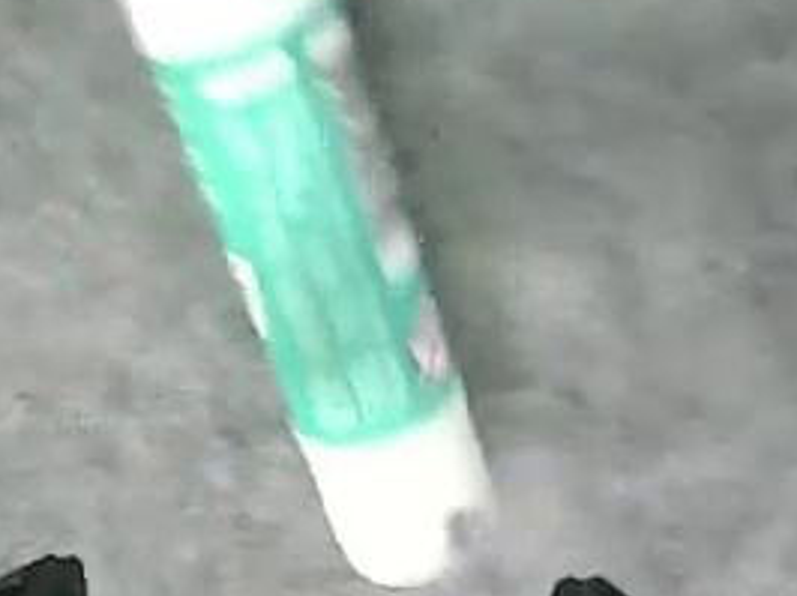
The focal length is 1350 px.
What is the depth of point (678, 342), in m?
0.16
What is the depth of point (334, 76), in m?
0.14
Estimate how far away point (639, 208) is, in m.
0.15
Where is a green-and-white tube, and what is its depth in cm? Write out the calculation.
Location: (298, 253)
Edges: (223, 249), (399, 190)
Span in pixels = √((399 − 223)² + (249 − 190)²) = 186 px
Physical span ≈ 2.0 cm
Distance from the camera = focal length × physical span ÷ span in pixels = 1350 × 2.0 ÷ 186 = 14.5 cm
